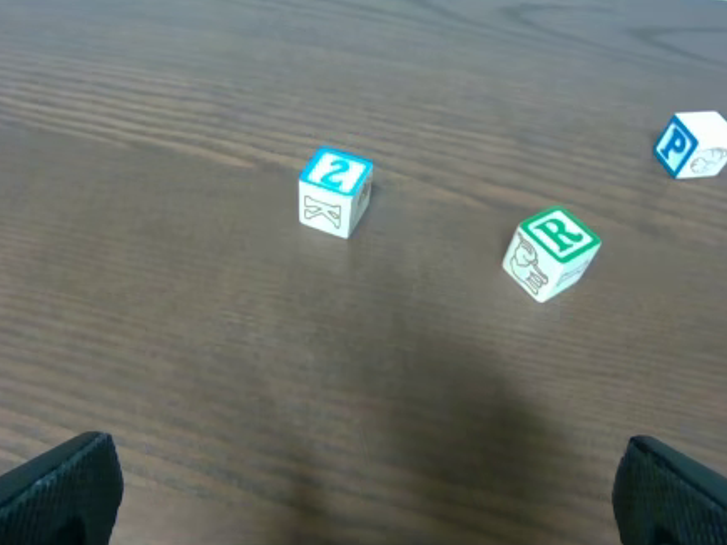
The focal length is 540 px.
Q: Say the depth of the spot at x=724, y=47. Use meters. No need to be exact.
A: about 0.45 meters
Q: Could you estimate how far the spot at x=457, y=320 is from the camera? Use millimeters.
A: about 257 millimeters
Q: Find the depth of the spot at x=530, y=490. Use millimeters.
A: about 209 millimeters
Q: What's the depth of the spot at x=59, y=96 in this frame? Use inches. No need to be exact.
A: about 13 inches
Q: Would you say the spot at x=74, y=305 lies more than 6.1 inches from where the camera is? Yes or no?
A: yes
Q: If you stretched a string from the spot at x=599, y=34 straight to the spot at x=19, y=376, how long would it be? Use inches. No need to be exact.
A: about 19 inches
